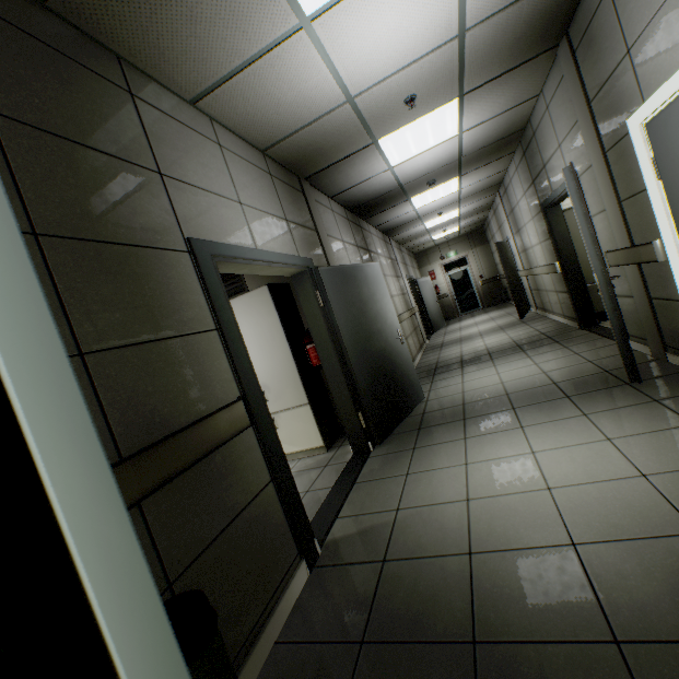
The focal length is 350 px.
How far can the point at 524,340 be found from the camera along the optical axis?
21.2 feet

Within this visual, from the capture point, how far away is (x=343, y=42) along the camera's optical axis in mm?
2491

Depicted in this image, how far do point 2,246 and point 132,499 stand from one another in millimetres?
1146

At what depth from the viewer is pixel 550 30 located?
10.3 feet

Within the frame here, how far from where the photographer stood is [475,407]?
3992 millimetres

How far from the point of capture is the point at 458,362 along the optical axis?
21.5 ft

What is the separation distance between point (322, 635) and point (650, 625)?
53.2 inches

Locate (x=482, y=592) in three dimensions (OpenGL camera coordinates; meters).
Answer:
(0.67, -1.18, -1.63)

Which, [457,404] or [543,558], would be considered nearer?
[543,558]

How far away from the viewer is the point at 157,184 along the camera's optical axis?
2037 millimetres

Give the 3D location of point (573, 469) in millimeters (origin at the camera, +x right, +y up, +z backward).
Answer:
(1535, -853, -2281)

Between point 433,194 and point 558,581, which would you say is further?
point 433,194

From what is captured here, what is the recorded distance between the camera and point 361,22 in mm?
2374

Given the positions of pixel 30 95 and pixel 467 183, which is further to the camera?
pixel 467 183

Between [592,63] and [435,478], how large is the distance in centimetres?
382

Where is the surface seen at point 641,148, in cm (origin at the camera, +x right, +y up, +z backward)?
(238, 150, -273)

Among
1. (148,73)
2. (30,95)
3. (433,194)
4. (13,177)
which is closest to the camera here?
(13,177)

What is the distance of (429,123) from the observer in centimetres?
410

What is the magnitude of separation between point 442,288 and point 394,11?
1379cm

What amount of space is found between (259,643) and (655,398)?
129 inches

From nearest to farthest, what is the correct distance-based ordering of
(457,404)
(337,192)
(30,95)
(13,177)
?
(13,177)
(30,95)
(457,404)
(337,192)

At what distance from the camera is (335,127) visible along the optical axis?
3519 mm

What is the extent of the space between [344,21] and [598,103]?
2.46 m
